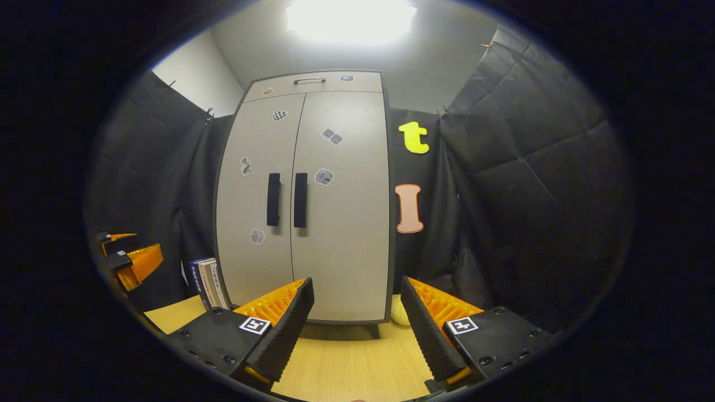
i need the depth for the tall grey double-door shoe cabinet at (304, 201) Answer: around 38.4cm
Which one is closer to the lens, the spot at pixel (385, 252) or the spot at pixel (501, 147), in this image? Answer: the spot at pixel (385, 252)
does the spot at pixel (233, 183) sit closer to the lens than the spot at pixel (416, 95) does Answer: yes
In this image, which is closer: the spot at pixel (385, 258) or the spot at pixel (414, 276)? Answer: the spot at pixel (385, 258)
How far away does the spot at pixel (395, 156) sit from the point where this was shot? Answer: around 100.4cm
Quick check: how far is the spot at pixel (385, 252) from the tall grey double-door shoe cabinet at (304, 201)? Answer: around 22.6cm
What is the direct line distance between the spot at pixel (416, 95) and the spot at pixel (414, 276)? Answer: around 142.8cm
